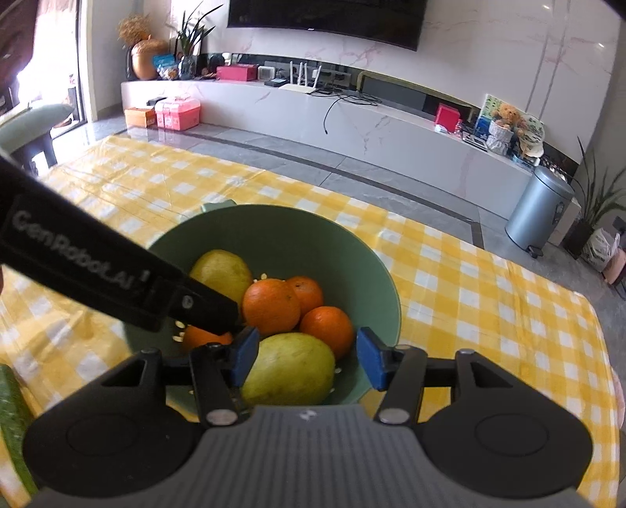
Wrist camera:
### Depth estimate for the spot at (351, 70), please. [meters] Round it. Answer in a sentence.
It's roughly 1.5 m from the lens.

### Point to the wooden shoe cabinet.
The camera can't see the wooden shoe cabinet from here.

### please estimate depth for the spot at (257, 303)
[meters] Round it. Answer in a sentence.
It's about 0.2 m away.

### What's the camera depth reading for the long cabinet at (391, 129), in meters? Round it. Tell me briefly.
Roughly 1.4 m from the viewpoint.

